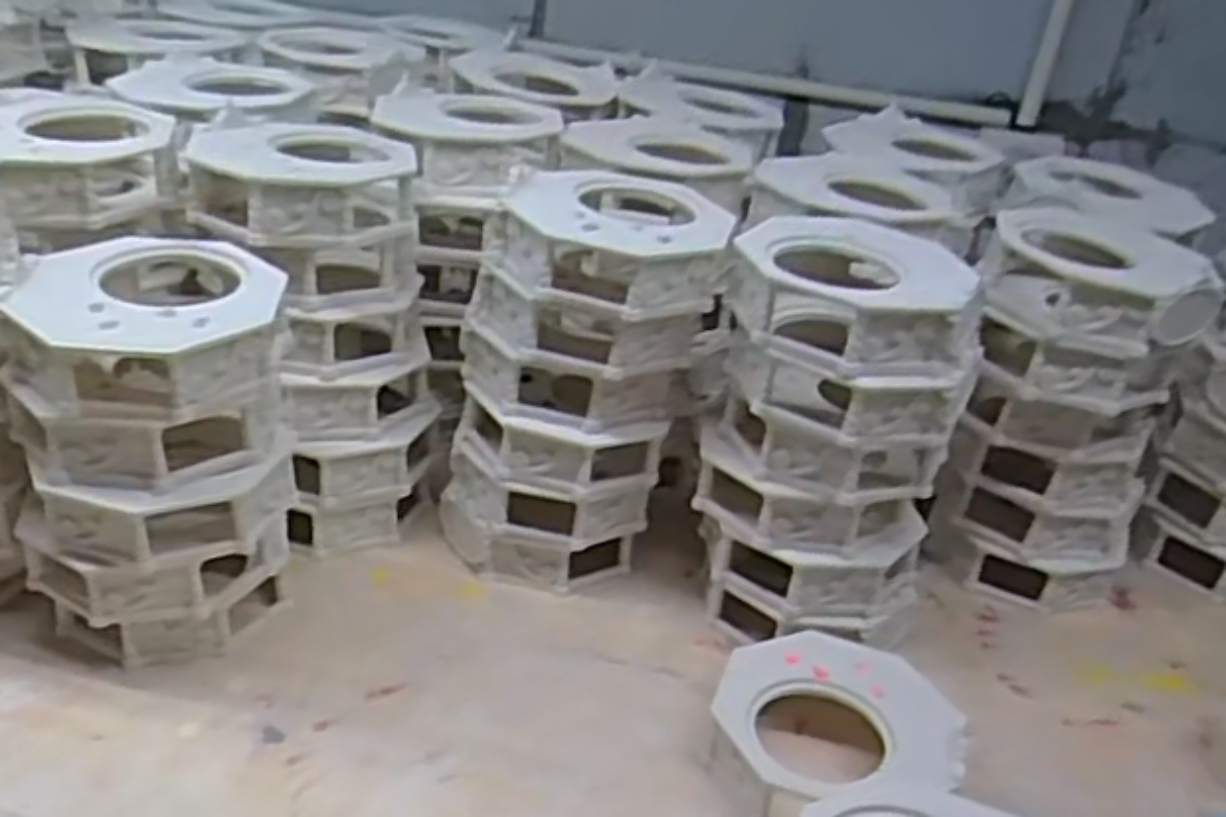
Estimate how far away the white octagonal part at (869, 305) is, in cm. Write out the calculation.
Edge pixels: (726, 278), (980, 310)
Actual size ≈ 12.9 cm
Size in pixels = √((980 − 726)² + (310 − 278)²) = 256 px
Focal length ≈ 1110 px
Depth = focal length × actual size / size in pixels = 1110 × 12.9 / 256 = 55.9 cm
